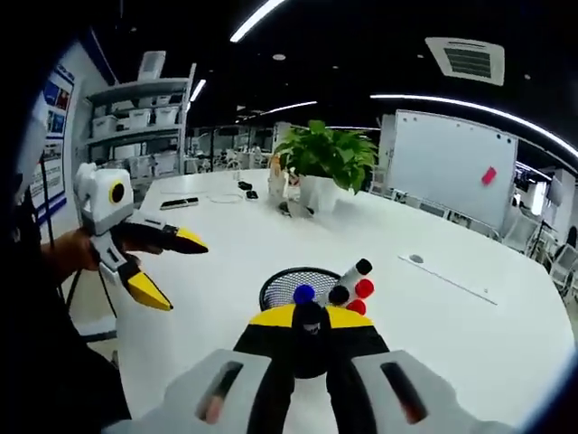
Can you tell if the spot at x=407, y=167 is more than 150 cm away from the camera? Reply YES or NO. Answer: NO
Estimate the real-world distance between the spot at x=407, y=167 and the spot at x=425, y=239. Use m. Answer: It's about 0.834 m.
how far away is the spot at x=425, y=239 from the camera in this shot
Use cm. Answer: About 55.1 cm.
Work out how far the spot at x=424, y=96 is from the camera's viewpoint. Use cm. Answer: The spot at x=424, y=96 sits about 282.6 cm away.
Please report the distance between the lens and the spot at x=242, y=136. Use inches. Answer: The camera is 194.1 in from the spot at x=242, y=136.
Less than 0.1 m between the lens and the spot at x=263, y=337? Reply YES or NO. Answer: YES
